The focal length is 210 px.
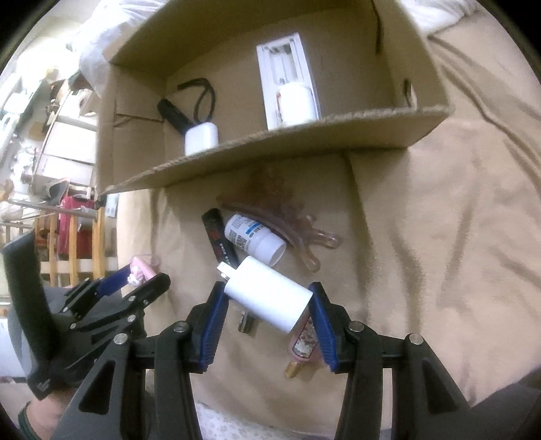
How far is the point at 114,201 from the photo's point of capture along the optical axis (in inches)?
51.35

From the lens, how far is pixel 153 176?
129 millimetres

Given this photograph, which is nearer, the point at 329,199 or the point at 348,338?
the point at 348,338

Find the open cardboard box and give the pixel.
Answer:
(270, 145)

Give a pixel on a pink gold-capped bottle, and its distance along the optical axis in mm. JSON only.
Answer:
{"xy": [304, 342], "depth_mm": 136}

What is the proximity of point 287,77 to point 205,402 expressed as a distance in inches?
14.29

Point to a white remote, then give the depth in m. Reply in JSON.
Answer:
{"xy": [287, 64], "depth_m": 0.137}

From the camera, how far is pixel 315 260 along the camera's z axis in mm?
150

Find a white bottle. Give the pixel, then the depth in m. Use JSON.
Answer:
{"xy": [254, 237], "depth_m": 0.156}

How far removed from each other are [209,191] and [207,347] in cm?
16.1

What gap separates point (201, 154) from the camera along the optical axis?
3.74 inches

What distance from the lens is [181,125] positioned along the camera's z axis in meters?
0.203

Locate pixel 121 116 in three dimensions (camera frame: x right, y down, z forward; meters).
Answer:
(-0.177, -0.143, 0.173)

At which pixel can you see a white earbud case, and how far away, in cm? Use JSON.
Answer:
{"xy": [201, 136], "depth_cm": 19.0}

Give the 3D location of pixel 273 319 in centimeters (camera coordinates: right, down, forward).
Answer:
(0.2, 4.2, 9.8)

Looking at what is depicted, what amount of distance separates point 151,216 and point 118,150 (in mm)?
100

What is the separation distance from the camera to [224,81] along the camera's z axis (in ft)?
0.602

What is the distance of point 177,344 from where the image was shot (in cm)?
6.5

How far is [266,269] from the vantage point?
0.360ft

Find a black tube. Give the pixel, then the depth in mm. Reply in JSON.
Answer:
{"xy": [220, 240], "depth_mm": 184}

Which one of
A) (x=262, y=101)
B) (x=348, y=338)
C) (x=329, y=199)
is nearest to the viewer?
(x=348, y=338)

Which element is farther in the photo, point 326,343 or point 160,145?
point 160,145

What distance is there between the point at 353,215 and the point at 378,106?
0.095 m
